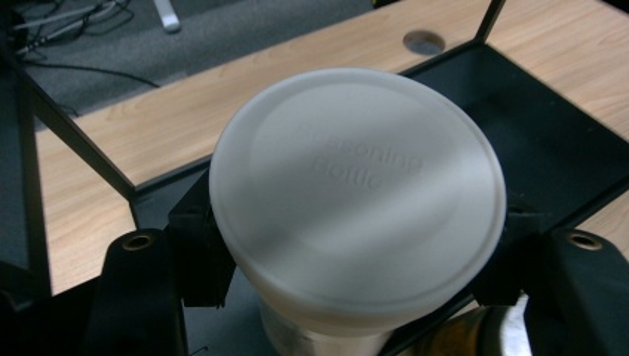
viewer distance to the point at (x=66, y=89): 142.2 cm
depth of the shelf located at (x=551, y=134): 30.3 cm
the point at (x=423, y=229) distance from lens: 6.7 cm
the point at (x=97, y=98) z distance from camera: 139.3 cm
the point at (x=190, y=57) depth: 153.4 cm
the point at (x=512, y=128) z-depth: 30.8 cm
